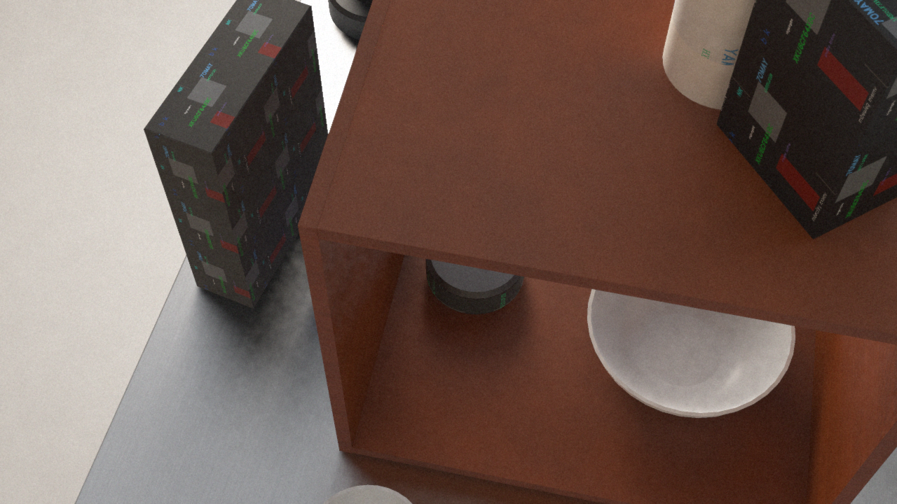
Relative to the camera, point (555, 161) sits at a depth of 71 cm.
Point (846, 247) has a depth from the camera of 68 cm.
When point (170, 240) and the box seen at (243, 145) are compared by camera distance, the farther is point (170, 240).
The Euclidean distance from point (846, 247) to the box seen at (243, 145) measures 44 cm.
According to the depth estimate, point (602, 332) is 98 cm from the camera.
